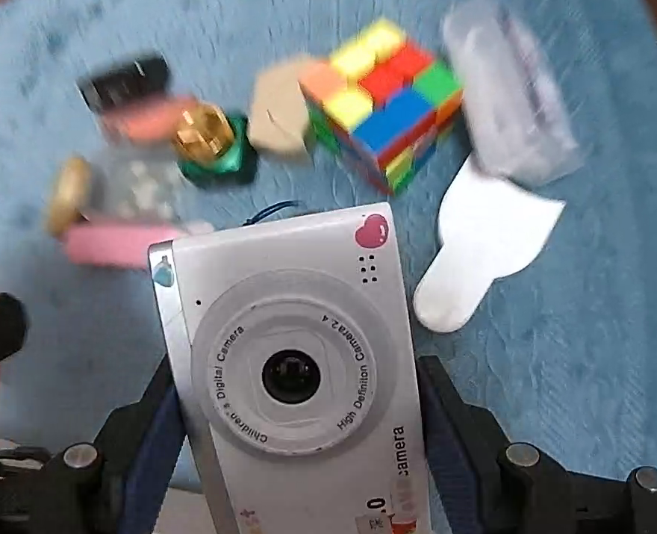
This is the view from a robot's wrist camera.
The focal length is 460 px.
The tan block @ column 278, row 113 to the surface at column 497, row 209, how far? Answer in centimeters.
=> 12.0cm.
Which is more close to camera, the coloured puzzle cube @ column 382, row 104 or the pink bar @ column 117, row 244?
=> The coloured puzzle cube.
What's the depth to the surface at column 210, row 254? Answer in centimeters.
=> 10.6cm.
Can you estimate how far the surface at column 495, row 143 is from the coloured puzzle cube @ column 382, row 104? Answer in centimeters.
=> 5.3cm.
